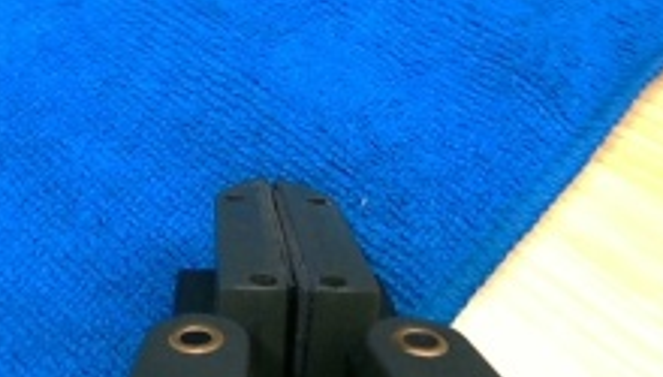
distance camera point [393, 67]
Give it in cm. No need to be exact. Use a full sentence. Seen from the camera, point [393, 67] lies at a depth of 15 cm.
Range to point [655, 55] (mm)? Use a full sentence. In this image, the depth of point [655, 55] is roughly 149 mm.
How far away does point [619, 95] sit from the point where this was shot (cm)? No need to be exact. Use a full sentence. Point [619, 95] lies at roughly 14 cm from the camera.
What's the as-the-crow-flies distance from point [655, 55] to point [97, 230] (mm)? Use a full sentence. From point [655, 55] to point [97, 230] it is 119 mm.
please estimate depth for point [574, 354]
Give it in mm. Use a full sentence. The camera sees point [574, 354] at a depth of 130 mm.
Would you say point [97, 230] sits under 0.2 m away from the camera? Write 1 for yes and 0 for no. 1
